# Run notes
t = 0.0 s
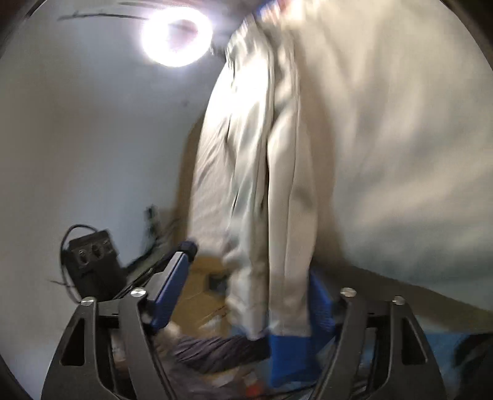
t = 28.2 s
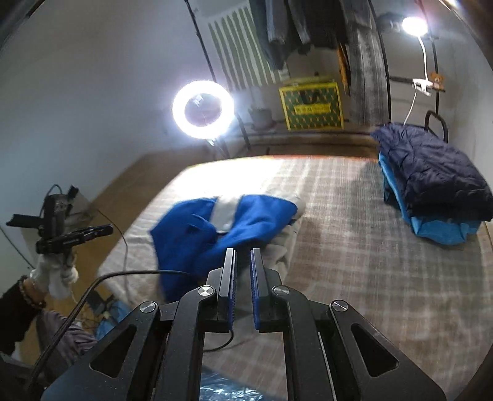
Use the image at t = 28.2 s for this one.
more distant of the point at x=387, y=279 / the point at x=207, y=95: The point at x=207, y=95.
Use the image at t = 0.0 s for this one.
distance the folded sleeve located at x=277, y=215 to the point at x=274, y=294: 4.8cm.
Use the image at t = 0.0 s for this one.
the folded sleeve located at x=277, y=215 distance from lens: 10.7cm.
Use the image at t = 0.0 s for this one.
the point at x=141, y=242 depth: 225.0cm.
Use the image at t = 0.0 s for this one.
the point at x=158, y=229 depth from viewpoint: 236.3cm.
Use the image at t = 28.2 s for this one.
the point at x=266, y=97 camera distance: 108.1cm.
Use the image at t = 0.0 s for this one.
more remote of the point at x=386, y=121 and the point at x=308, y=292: The point at x=308, y=292.
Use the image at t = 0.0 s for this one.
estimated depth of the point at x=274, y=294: 10.8cm.
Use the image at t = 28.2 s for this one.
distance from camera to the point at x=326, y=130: 93.6cm.
